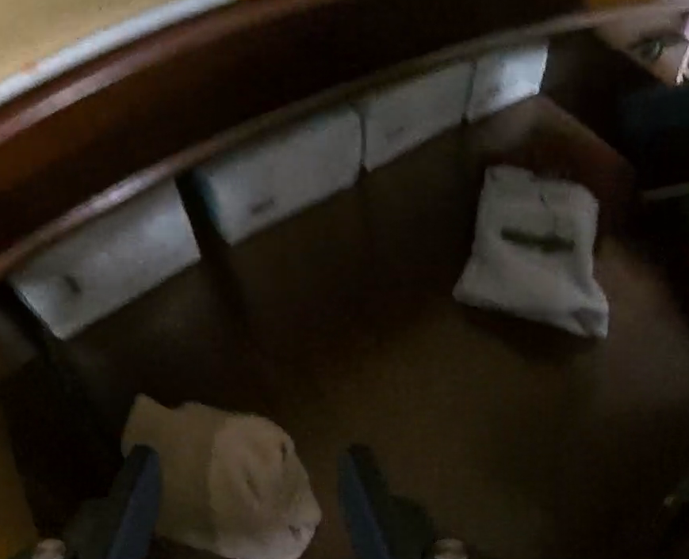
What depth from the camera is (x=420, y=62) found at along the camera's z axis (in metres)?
0.190

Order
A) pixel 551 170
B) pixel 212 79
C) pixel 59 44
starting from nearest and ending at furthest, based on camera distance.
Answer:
pixel 59 44 < pixel 212 79 < pixel 551 170

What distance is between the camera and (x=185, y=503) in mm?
149

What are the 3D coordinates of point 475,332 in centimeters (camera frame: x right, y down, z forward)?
(6.6, 2.5, 23.7)

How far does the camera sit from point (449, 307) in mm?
245

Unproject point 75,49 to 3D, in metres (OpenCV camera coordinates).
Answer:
(-0.067, -0.064, 0.104)

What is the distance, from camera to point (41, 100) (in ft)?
0.329

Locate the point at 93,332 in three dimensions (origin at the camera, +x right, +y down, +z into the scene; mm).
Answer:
(-130, 26, 228)

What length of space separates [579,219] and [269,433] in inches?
7.08

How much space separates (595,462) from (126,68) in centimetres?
24.5

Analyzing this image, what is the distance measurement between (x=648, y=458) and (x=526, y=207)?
0.143m

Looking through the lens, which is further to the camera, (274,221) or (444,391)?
(274,221)

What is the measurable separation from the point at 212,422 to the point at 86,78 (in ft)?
0.397

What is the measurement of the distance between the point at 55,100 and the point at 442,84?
0.795ft

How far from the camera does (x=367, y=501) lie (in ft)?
0.288

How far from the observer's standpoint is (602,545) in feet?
0.583

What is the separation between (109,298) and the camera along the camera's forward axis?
23.0cm

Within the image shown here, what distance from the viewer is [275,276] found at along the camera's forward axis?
0.252m

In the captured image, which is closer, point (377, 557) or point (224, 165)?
point (377, 557)

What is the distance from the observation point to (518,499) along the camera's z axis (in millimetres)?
191

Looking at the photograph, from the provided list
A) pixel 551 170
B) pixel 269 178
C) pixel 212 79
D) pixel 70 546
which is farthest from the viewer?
pixel 551 170

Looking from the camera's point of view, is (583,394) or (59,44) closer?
(59,44)

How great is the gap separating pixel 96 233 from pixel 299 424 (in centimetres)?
12.7
